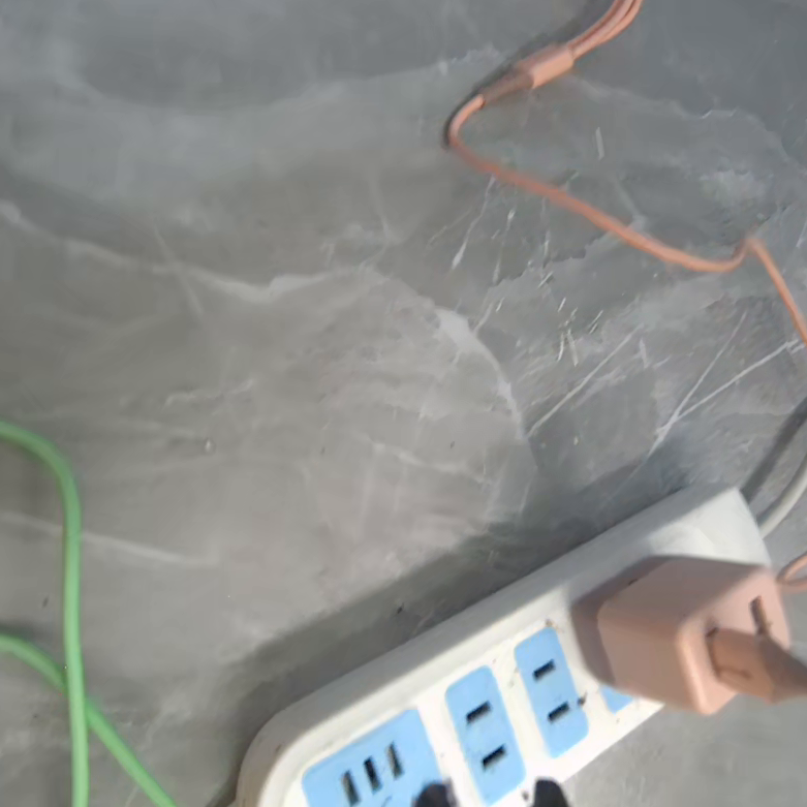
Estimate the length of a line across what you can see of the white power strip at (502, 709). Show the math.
Physical size ≈ 5.2 cm
Opposite edges: (444, 623), (548, 777)
Size in pixels = √((548 − 444)² + (777 − 623)²) = 186 px
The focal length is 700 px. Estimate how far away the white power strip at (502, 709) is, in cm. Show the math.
Depth = focal length × physical size ÷ size in pixels = 700 × 5.2 ÷ 186 = 19.6 cm
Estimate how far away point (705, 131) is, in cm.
32.0
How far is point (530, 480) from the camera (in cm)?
25.2
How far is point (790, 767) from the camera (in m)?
0.291
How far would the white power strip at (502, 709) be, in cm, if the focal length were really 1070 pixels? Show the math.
Depth = focal length × physical size ÷ size in pixels = 1070 × 5.2 ÷ 186 = 29.9 cm
